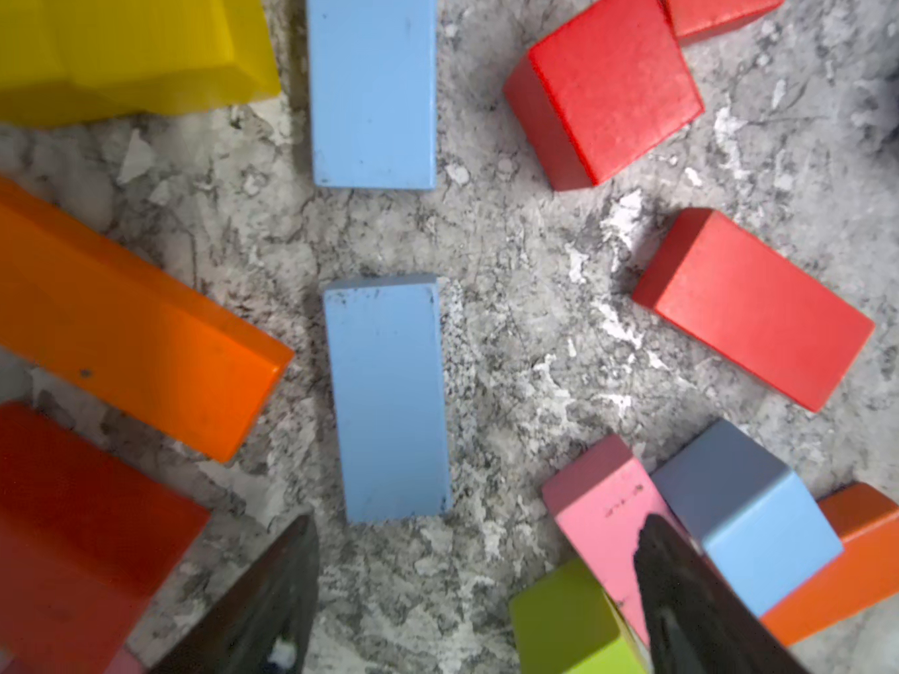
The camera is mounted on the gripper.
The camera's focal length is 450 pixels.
Put a dot at the midpoint of the blue cube seen at (737, 496) and the yellow cube seen at (75, 8): is the yellow cube seen at (75, 8) to the dot's right or left?
Answer: Left
Would pushing the blue cube seen at (737, 496) toward the yellow cube seen at (75, 8) send it rightward in this image?
Answer: No
